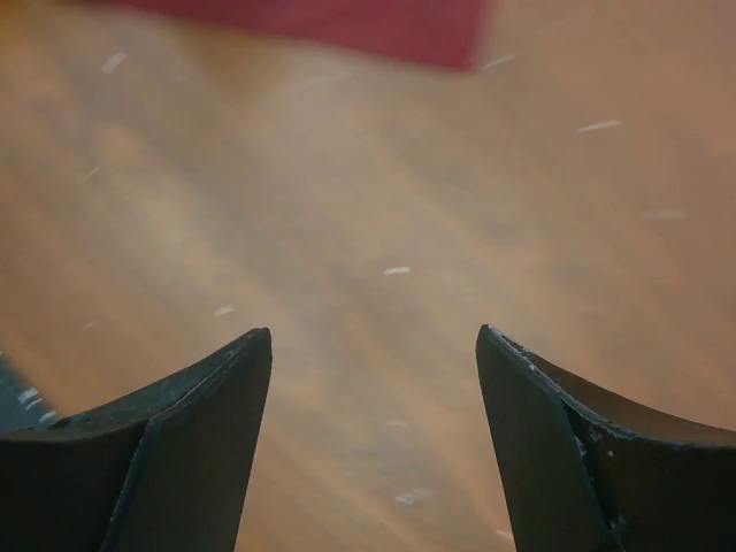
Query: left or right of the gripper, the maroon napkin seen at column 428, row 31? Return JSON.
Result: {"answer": "right"}
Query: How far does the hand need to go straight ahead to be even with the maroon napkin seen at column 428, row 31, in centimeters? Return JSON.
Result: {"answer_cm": 30.2}
